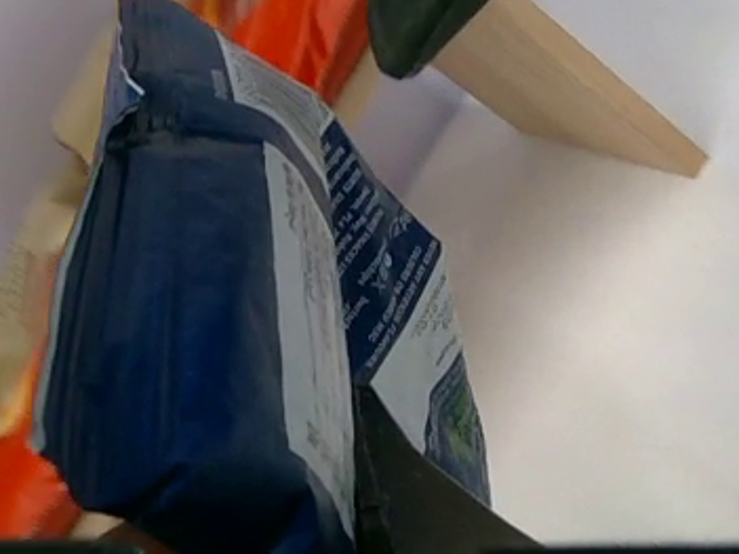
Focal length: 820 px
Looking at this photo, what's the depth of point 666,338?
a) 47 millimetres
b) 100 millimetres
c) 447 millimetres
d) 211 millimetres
c)

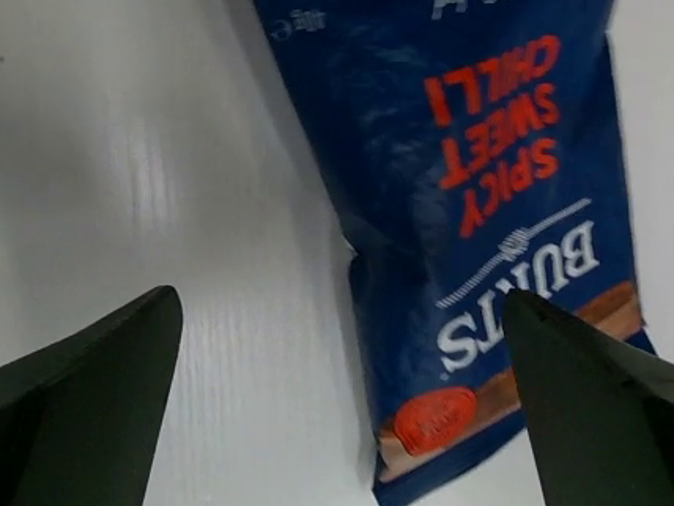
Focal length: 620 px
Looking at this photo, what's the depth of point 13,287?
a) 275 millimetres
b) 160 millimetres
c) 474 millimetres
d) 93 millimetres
b)

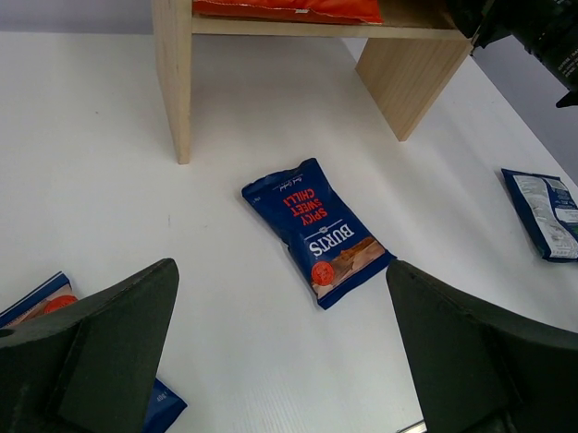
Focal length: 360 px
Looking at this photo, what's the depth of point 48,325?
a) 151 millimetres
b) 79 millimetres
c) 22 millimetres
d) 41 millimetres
b)

